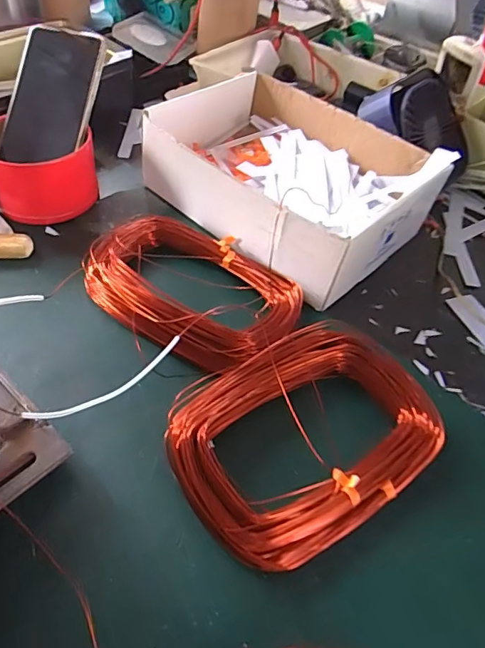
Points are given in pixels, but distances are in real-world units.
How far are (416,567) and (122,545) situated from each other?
0.578ft

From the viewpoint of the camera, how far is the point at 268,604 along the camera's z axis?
0.884 ft

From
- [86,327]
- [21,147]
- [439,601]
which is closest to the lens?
[439,601]

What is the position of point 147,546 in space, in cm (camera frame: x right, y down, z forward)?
(-5.7, 13.1, 27.8)

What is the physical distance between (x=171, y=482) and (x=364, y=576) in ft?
0.414

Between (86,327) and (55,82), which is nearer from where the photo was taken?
(86,327)

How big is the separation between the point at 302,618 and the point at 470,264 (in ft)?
1.208

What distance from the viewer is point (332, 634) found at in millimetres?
267

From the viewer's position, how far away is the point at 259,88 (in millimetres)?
535

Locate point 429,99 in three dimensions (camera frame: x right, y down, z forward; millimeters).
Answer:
(192, -234, 511)

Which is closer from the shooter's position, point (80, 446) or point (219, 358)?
point (80, 446)

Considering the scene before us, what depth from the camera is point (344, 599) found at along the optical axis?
280 mm

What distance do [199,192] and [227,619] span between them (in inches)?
13.41

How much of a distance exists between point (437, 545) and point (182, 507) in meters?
0.159

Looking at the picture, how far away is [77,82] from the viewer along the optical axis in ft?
1.448

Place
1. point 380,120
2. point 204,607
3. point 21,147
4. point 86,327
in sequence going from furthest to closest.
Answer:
point 380,120 → point 21,147 → point 86,327 → point 204,607

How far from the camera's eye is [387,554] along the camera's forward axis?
0.991 ft

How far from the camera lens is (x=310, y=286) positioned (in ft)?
1.335

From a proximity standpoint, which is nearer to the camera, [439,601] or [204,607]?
[204,607]

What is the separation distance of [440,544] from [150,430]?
7.68 inches

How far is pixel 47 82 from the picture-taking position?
44.2 centimetres

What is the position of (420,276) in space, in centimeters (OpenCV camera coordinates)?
(16.7, -4.6, 47.2)

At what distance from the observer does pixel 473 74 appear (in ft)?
1.663
